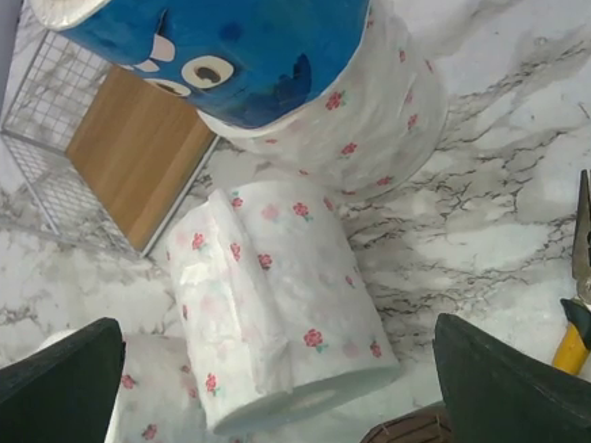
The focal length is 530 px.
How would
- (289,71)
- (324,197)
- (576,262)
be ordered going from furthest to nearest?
(324,197) → (576,262) → (289,71)

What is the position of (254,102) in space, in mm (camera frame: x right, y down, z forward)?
(-18, -53, 242)

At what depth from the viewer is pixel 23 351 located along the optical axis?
57.1 centimetres

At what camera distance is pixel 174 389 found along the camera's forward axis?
1.063 feet

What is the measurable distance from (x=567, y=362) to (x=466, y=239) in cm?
8.9

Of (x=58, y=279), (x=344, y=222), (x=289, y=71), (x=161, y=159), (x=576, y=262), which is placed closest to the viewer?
(x=289, y=71)

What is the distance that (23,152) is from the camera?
0.672m

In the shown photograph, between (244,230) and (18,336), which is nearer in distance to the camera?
(244,230)

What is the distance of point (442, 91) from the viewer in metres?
0.333

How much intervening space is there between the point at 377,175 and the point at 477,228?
2.65 inches

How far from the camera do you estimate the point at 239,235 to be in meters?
0.275

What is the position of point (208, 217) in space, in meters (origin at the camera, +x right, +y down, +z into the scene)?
(-0.047, -0.002, 0.289)

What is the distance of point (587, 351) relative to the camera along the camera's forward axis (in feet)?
0.820

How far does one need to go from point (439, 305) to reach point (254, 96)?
164 millimetres

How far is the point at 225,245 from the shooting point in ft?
0.907

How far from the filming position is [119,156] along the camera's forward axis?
51.9 cm

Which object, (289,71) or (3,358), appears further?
(3,358)

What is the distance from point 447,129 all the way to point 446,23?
0.074 metres

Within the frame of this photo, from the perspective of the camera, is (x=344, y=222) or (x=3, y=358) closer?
(x=344, y=222)

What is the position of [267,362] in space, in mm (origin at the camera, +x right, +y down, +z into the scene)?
(-13, 65, 243)

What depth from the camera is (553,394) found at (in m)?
0.084

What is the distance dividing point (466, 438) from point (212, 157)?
37.6 cm
